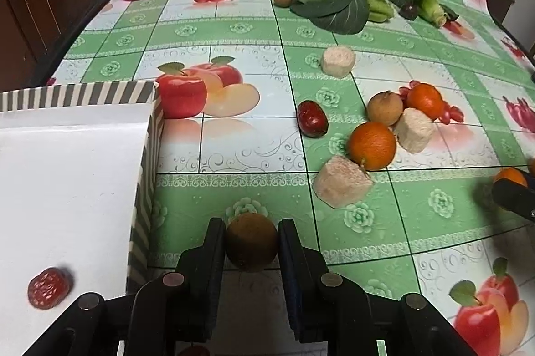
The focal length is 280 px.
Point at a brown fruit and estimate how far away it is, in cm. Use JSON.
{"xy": [252, 238], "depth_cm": 11.3}
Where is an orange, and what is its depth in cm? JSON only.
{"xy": [371, 146], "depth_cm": 15.8}
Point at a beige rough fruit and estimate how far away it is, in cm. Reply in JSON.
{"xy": [386, 105], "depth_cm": 18.3}
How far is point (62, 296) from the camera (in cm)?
11.3
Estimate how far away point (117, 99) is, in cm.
17.3
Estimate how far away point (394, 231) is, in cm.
15.3
